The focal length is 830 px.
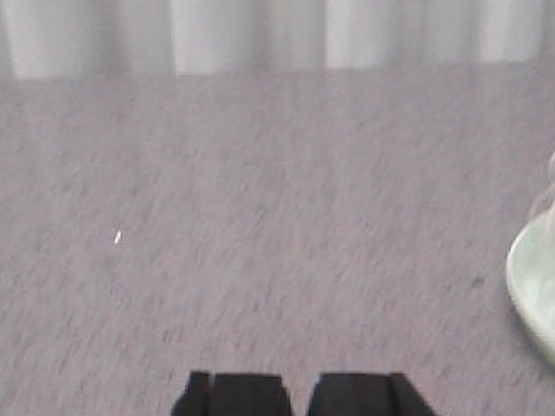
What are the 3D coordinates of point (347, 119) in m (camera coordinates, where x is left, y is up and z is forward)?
(-0.050, 0.063, 0.597)

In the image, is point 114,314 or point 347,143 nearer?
point 114,314

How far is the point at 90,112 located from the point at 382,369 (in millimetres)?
365

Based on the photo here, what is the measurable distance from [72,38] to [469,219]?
1.297 feet

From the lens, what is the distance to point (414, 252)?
0.425 metres

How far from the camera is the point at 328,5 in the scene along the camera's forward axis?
2.258ft

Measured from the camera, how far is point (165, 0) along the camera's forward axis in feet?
2.285

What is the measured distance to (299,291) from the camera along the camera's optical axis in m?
0.397

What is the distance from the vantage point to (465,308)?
0.377 m

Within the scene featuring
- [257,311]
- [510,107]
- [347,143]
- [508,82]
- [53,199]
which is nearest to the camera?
[257,311]

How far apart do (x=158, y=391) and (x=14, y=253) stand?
0.147 meters

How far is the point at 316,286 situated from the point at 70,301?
0.117 m

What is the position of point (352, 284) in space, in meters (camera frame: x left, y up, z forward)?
(-0.036, -0.037, 0.399)

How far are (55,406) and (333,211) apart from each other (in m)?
0.199

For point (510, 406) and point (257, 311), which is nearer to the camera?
point (510, 406)

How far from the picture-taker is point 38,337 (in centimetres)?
37.2

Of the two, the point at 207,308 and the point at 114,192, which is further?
the point at 114,192

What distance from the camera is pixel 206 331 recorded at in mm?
369

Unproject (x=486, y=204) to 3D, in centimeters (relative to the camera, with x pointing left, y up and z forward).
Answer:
(-11.9, 0.2, 47.0)

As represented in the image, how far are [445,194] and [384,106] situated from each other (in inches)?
6.05

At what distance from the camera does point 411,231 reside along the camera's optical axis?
443mm

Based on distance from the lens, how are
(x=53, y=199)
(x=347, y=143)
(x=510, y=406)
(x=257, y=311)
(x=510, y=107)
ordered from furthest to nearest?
(x=510, y=107) > (x=347, y=143) > (x=53, y=199) > (x=257, y=311) > (x=510, y=406)

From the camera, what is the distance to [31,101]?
0.654m
